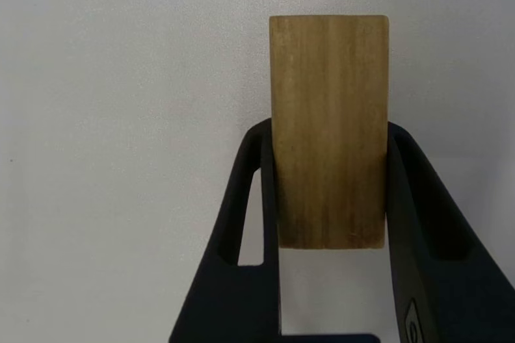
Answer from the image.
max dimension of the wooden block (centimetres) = 5.7
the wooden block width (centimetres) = 2.8
